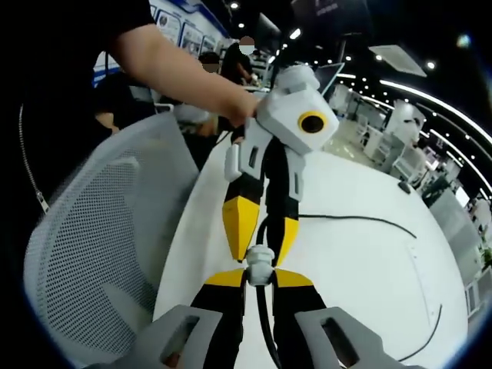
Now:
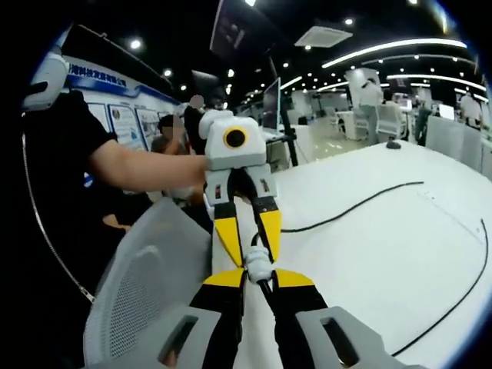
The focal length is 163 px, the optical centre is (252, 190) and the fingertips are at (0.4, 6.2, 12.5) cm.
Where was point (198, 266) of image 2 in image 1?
[173, 198]
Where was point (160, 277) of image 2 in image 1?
[127, 197]
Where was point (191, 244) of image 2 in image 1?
[175, 172]
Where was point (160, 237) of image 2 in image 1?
[146, 152]
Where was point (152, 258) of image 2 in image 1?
[129, 171]
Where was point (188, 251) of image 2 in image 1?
[169, 179]
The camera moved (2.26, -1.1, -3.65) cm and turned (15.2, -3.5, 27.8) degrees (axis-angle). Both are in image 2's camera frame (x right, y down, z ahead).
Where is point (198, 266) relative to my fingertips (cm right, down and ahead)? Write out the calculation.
In image 1: (173, 198)
Lens distortion: too large to triangulate
Estimated depth ≈ 29.1 cm
Right of the camera ≈ -10.8 cm
Down from the camera ≈ 15.4 cm
Offset = (right, down, depth) − fingertips = (-10.8, 15.4, 29.1) − (0.4, 6.2, 12.5) = (-11.2, 9.2, 16.6) cm
Is that point where the fingertips would close? no
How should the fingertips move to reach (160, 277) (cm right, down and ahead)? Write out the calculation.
In image 1: (127, 197)
Lens distortion: too large to triangulate
Estimated depth ≈ 20.9 cm
Right of the camera ≈ -15.2 cm
Down from the camera ≈ 14.5 cm
Offset = (right, down, depth) − fingertips = (-15.2, 14.5, 20.9) − (0.4, 6.2, 12.5) = (-15.6, 8.3, 8.4) cm
Is that point where the fingertips would close? no
